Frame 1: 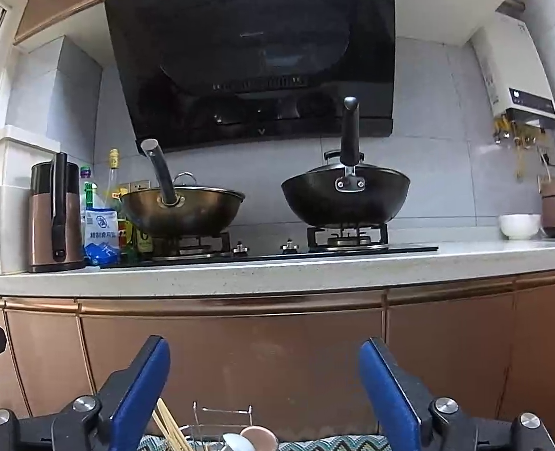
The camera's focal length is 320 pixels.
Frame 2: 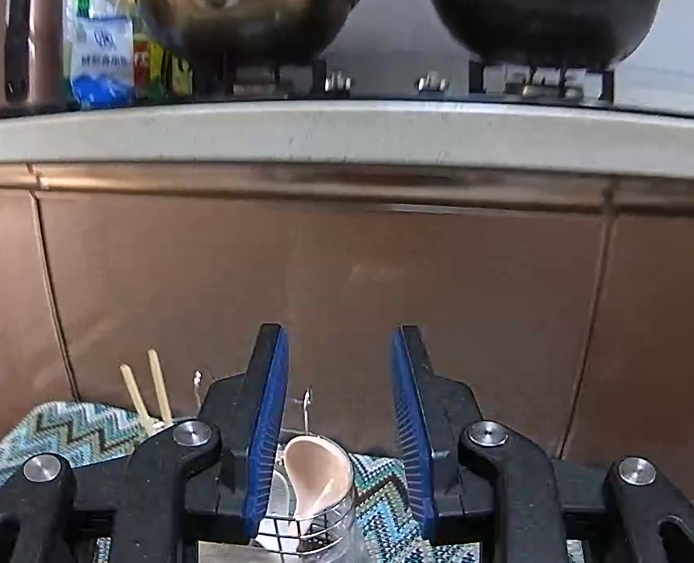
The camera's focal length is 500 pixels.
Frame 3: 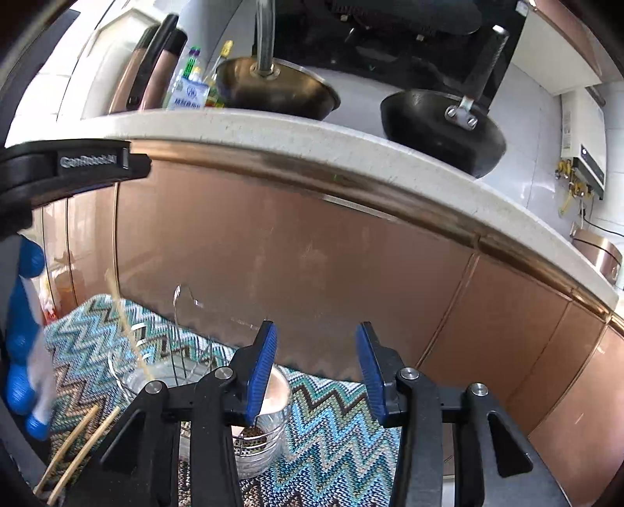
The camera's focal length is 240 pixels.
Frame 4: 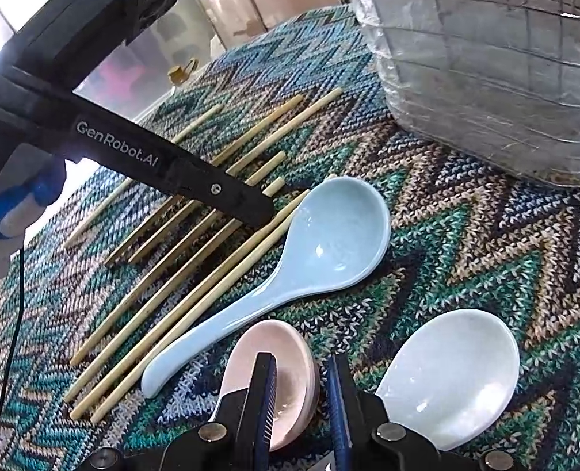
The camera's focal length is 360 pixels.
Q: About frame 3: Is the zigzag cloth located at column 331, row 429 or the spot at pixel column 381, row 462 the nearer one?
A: The spot at pixel column 381, row 462, by the look of it.
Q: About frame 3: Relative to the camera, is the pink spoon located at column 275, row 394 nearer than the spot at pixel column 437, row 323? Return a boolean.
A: true
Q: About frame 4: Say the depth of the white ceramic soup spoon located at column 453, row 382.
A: Maybe 0.108 m.
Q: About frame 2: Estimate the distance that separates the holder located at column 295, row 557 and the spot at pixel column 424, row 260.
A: ~0.252 m
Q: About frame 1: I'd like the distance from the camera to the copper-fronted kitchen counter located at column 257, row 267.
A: Roughly 0.496 m.
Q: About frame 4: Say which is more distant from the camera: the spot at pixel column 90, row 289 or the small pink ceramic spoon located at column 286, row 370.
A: The spot at pixel column 90, row 289, by depth.
